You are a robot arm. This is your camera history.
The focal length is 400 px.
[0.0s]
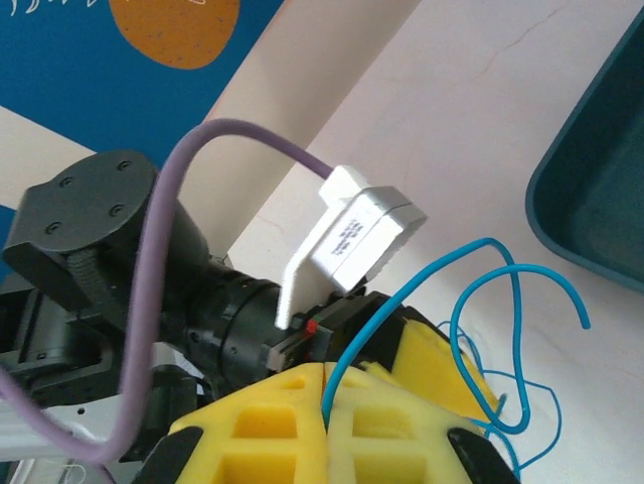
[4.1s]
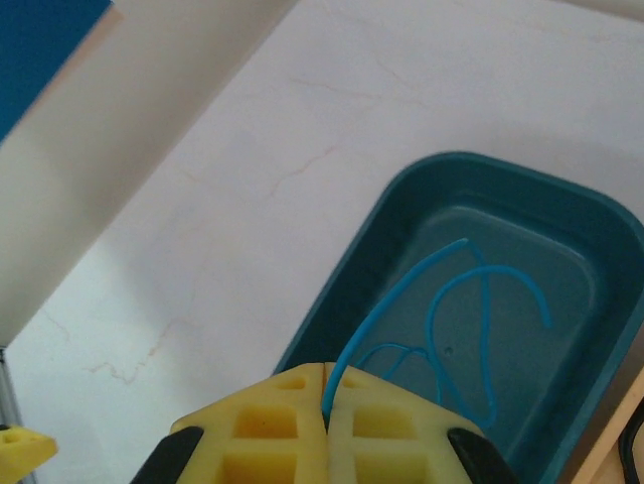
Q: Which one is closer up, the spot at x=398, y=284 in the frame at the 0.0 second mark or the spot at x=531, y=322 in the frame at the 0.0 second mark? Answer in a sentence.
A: That's the spot at x=531, y=322 in the frame at the 0.0 second mark.
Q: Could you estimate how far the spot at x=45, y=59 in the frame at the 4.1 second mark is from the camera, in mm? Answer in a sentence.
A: The spot at x=45, y=59 in the frame at the 4.1 second mark sits about 429mm away.
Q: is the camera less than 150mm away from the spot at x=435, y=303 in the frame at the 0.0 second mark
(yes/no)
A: no
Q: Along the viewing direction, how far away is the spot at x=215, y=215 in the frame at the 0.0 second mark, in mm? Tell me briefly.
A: Around 655mm.
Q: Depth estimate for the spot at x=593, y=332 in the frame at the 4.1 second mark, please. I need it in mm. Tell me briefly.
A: About 245mm.
